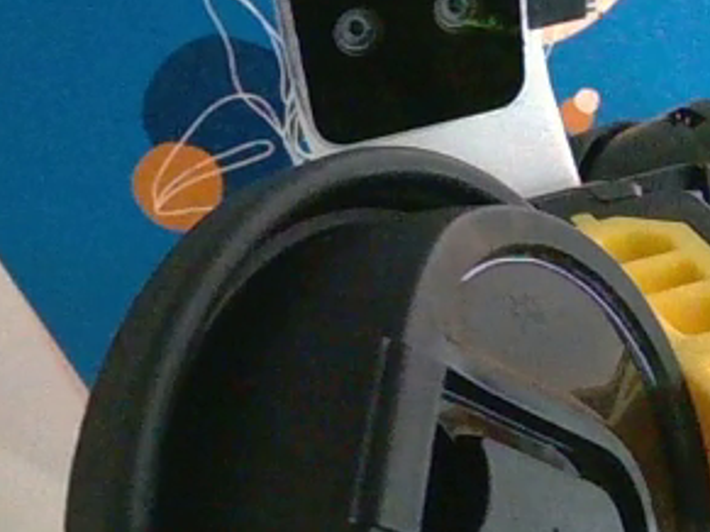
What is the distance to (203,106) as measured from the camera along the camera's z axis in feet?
2.170

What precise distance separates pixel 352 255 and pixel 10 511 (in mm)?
665

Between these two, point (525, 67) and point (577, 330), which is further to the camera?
point (525, 67)

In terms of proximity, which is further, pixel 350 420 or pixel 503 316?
pixel 503 316

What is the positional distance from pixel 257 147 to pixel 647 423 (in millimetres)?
569

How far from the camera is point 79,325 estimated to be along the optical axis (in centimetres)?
66.9

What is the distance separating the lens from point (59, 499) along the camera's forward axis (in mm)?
682

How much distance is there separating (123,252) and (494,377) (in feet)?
1.975

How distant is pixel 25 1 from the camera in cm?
64.4

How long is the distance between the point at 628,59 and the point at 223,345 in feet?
2.123

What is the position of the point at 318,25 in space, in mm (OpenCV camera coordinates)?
(-6, -41, 167)

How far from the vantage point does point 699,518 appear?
118mm

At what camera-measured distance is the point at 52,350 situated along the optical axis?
0.669 m

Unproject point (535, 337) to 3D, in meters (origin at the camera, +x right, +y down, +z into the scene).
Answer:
(0.019, 0.008, 0.102)

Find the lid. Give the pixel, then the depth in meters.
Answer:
(257, 479), 0.079 meters

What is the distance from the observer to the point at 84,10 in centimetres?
64.9

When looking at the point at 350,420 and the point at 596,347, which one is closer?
the point at 350,420

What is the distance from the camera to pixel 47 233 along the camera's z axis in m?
0.661
